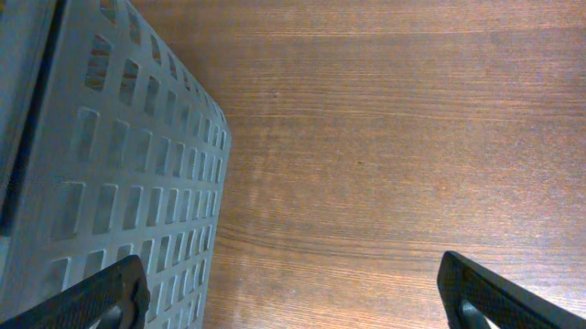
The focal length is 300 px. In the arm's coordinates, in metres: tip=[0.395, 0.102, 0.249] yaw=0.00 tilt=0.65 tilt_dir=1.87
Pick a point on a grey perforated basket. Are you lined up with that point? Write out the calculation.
Grey perforated basket: pixel (110, 183)
Where the gripper would land if lowered straight down: (340, 229)
Gap right in the picture: about -0.113 m
Gap up in the picture: about 0.033 m
Picture right, in the arm's axes = (cos(yaw), sin(yaw)) = (cos(0.00), sin(0.00)) = (1.000, 0.000)
Picture up, in the arm's axes = (-sin(yaw), cos(yaw)) = (0.000, 1.000)
Move = gap right * picture right + gap up * picture up = -0.113 * (1.000, 0.000) + 0.033 * (0.000, 1.000) = (-0.113, 0.033) m
Target = tip + move = (0.395, 0.102) + (-0.113, 0.033) = (0.282, 0.135) m
Length of the move = sqrt((-0.113)^2 + 0.033^2) = 0.118 m
Lined up (within 0.02 m)? 0.118 >= 0.02, so no
